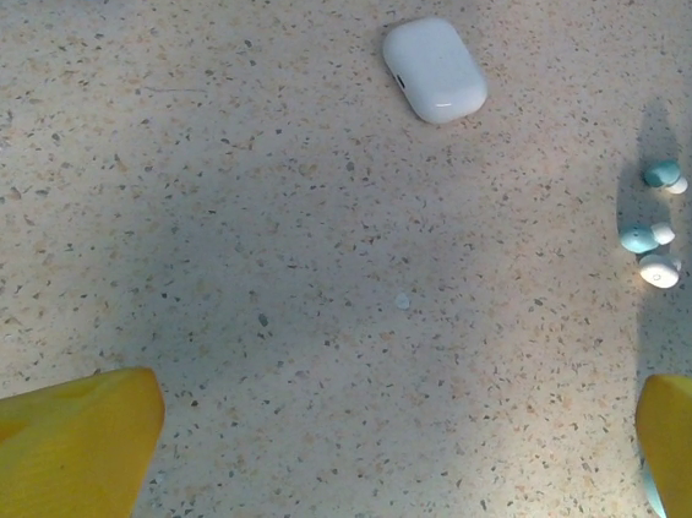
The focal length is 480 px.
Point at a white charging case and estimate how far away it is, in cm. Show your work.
Pixel: (439, 77)
Edge pixels: (408, 23), (462, 116)
Size in the image = √((462 − 408)² + (116 − 23)²) = 108 px
Physical size ≈ 5.9 cm
Depth = focal length × physical size ÷ size in the image = 480 × 5.9 ÷ 108 = 26.2 cm
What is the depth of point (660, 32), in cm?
34.2
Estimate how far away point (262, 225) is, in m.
0.219
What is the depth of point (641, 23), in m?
0.339
